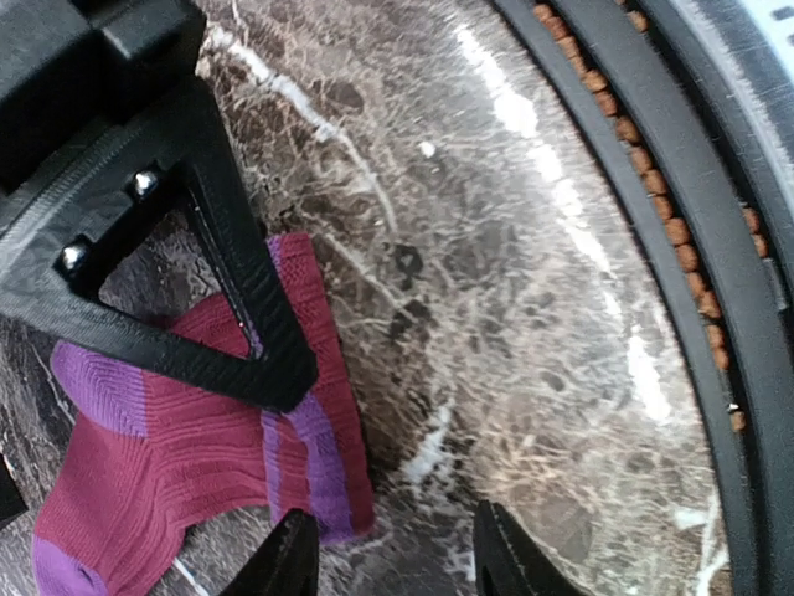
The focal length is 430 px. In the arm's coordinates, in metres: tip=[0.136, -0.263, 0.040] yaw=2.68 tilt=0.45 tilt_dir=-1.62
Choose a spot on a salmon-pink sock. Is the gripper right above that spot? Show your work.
Salmon-pink sock: at (166, 453)
Spot straight below the gripper: (415, 477)
Offset right in the image ~ -0.088 m
Offset up in the image ~ 0.000 m
Image right, in the arm's axes = (cos(yaw), sin(yaw)) = (cos(2.68), sin(2.68)) = (-0.895, 0.445)
Image up, in the arm's axes = (-sin(yaw), cos(yaw)) = (-0.445, -0.895)
Move = offset right * image right + offset up * image up = -0.088 * (-0.895, 0.445) + 0.000 * (-0.445, -0.895) = (0.079, -0.039) m
New position = tip + move = (0.136, -0.263) + (0.079, -0.039) = (0.215, -0.302) m
Distance to move = sqrt(0.079**2 + (-0.039)**2) = 0.088 m
Lined up (within 0.02 m)? 0.088 >= 0.02, so no
